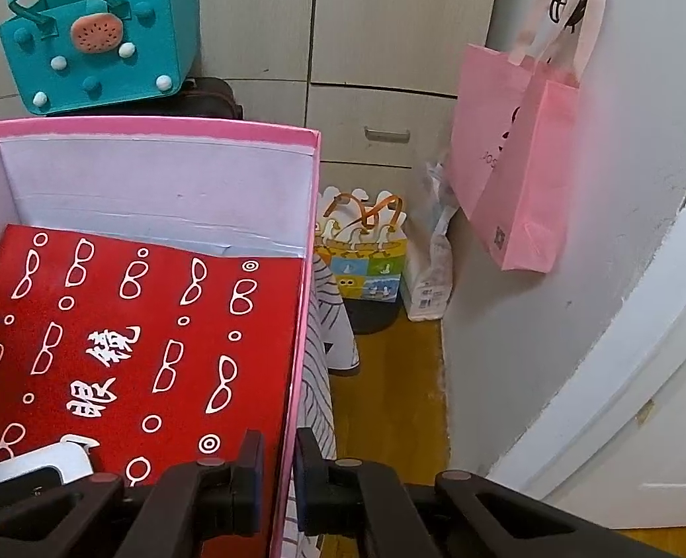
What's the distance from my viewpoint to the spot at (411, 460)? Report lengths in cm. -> Estimated at 102.0 centimeters.
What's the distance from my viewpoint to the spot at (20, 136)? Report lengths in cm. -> Estimated at 23.8 centimeters.
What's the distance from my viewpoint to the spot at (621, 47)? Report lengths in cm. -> Estimated at 49.8 centimeters.
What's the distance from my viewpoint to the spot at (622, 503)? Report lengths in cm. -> Estimated at 81.2 centimeters.
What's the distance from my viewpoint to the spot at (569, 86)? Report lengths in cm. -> Estimated at 53.5 centimeters.
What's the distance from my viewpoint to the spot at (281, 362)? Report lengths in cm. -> Estimated at 25.9 centimeters.
